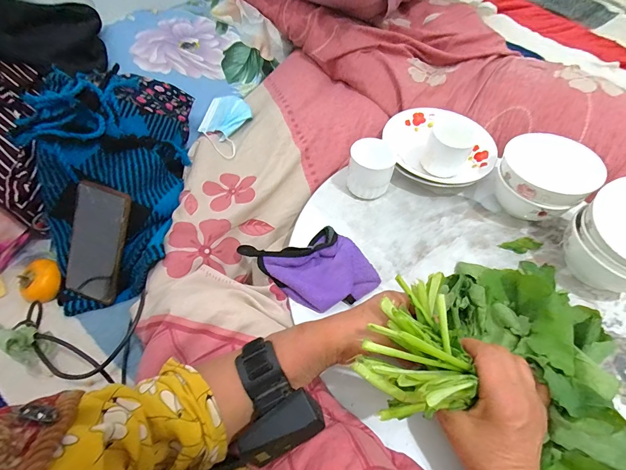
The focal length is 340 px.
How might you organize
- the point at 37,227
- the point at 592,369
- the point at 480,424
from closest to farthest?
1. the point at 480,424
2. the point at 592,369
3. the point at 37,227

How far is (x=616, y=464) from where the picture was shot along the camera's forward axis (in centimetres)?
29.6

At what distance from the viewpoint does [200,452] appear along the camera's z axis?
0.271 meters

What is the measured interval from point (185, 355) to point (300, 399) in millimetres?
148

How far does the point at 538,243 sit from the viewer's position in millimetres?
474

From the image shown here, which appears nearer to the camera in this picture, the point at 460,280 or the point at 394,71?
the point at 460,280

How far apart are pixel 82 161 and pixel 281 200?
275 mm

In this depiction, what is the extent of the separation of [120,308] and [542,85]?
0.754m

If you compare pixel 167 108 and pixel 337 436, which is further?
pixel 167 108

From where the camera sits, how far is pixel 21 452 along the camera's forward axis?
0.603 ft

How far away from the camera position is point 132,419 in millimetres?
252

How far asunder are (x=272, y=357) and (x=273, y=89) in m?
0.507

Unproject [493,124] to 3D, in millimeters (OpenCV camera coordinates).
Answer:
(310, -190, 580)

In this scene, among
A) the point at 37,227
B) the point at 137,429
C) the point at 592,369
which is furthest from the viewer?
the point at 37,227

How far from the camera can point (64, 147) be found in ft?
1.441

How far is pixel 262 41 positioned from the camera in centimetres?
69.3

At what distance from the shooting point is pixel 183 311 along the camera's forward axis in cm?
36.1

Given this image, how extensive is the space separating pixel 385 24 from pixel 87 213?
67.6 centimetres

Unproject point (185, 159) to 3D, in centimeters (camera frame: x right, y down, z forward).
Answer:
(-20.4, -12.1, 54.3)

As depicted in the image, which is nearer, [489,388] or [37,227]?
[489,388]

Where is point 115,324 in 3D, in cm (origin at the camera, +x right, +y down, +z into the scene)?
(-27.5, 12.5, 47.2)

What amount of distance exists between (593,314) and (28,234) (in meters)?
0.750

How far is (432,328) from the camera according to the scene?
1.041 feet
